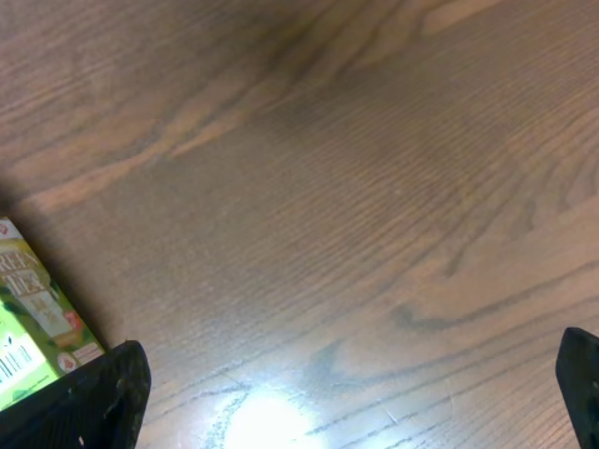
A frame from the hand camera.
(1) how far is the box near 20,338 off the gripper centerline, left or right (centimetres)? Format: JSON Count right as positive.
Solution: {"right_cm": -19.0}
(2) Tell me the along-axis distance from the gripper's tips to the box near 20,338. Give it in centimetres. Format: JSON
Solution: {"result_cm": 11.3}
